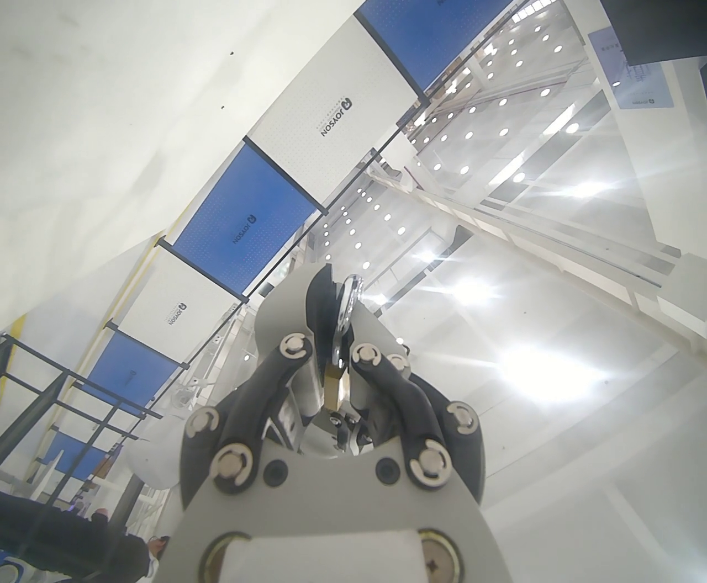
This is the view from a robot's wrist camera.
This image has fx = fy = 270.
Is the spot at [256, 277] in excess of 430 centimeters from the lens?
no
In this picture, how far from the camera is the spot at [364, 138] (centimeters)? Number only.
256.8
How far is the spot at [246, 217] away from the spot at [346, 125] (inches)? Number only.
56.4
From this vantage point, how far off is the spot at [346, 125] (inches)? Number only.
98.3
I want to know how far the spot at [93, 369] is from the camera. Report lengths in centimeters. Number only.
392.4
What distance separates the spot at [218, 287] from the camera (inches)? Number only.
135.1
